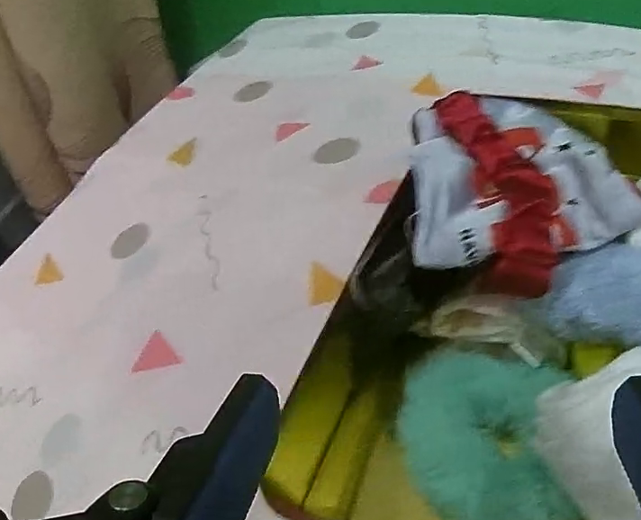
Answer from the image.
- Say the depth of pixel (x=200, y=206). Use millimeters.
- 365 mm
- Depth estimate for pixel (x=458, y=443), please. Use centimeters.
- 18.4 cm
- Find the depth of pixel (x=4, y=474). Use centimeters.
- 25.4 cm
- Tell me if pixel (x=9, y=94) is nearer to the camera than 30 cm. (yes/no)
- no
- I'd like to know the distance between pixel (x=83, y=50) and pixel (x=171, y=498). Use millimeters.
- 506 mm
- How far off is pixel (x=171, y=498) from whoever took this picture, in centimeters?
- 8.0 cm
